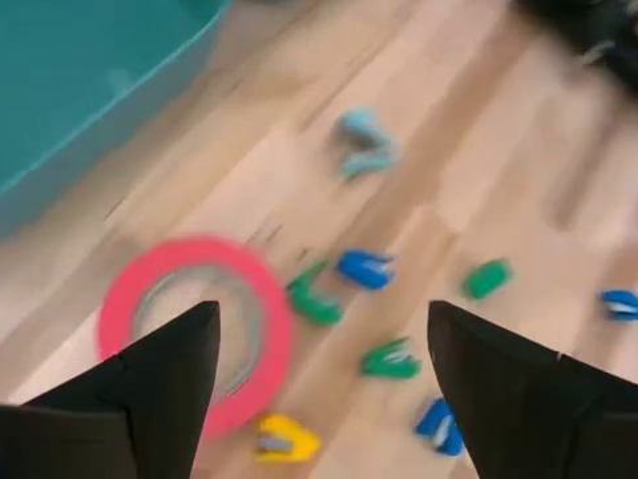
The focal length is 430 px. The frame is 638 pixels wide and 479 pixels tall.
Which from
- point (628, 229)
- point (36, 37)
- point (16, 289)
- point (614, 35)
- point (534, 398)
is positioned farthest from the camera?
point (614, 35)

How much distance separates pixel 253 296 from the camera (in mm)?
299

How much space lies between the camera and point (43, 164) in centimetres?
20.5

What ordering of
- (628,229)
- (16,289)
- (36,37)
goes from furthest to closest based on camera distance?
1. (628,229)
2. (36,37)
3. (16,289)

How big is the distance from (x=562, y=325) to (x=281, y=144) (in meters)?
0.287

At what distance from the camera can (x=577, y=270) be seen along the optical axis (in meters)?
0.408

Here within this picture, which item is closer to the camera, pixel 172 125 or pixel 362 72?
pixel 172 125

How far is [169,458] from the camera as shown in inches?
2.80

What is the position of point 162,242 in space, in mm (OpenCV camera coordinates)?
(-98, 2, 263)

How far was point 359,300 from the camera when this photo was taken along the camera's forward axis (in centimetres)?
32.6

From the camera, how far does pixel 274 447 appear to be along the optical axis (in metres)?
0.267

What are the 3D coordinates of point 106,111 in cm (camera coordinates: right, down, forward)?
(-11.3, -6.8, 22.0)

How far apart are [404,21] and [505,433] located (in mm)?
421

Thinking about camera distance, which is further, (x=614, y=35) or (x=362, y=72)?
(x=614, y=35)

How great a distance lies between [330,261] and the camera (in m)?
0.326

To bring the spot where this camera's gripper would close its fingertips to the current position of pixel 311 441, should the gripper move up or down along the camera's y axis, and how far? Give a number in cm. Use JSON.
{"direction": "down", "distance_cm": 10.8}

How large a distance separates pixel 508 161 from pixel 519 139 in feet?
0.103

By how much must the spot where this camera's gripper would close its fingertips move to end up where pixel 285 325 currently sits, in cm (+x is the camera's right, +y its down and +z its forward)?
(-2.4, 3.5, 16.8)

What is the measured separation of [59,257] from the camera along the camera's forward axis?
26.2 centimetres

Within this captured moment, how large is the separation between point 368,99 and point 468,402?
330 mm

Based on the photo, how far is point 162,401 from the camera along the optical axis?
6.7cm

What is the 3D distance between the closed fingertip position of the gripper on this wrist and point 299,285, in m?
0.191

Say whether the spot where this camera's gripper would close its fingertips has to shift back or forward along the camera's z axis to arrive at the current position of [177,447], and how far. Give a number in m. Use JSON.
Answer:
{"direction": "back", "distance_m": 0.035}

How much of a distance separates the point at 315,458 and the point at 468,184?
0.259m

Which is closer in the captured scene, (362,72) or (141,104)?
(141,104)

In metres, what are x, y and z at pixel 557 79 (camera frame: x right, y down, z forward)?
(0.249, -0.168, 0.469)

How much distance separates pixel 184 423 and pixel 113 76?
0.989 ft
